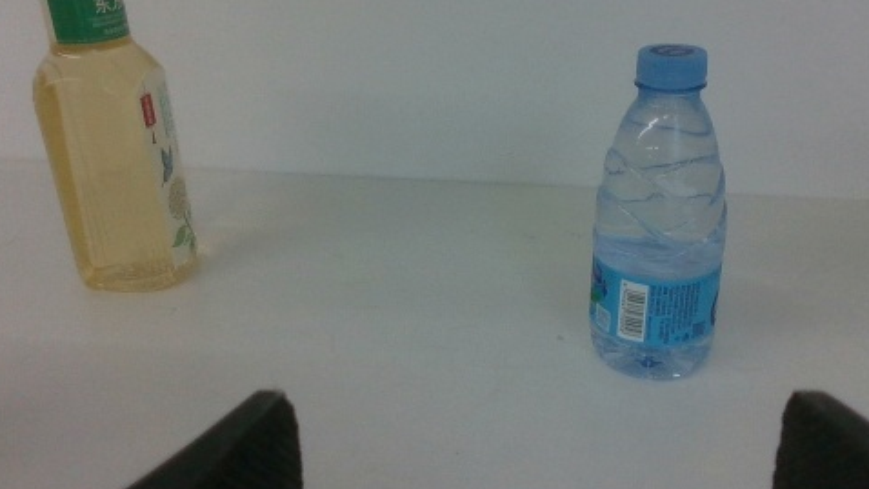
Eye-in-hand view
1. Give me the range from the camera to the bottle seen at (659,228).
Roughly 38.3 cm
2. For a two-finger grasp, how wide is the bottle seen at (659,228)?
Roughly 6.2 cm
